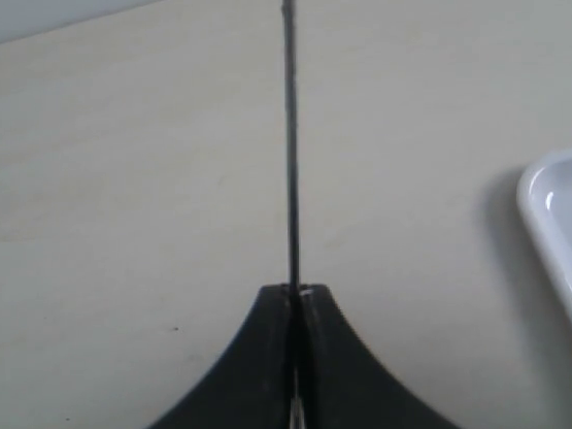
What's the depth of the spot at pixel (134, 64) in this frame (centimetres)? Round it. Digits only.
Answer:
32
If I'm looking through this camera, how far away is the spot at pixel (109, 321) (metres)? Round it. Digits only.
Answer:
0.25
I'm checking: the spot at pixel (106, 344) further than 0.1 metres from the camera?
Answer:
yes
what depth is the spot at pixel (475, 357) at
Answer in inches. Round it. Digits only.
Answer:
9
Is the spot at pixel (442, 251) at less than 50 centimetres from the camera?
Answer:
yes
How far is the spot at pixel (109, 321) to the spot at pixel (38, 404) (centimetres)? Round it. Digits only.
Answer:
4
